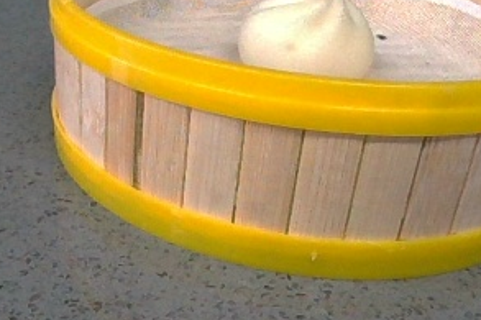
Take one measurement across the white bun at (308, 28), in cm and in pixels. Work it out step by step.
Real size ≈ 5.5 cm
Opposite edges: (245, 19), (375, 38)
Apparent size = sqrt((375 - 245)^2 + (38 - 19)^2) = 131 px
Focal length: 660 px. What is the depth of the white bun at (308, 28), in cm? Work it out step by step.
Depth = focal length * real size / apparent size = 660 * 5.5 / 131 = 27.7 cm
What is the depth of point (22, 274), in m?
0.210
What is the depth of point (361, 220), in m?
0.202
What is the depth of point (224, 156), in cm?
20.1
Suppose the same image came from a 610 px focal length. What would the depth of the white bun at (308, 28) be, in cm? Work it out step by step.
Depth = focal length * real size / apparent size = 610 * 5.5 / 131 = 25.6 cm
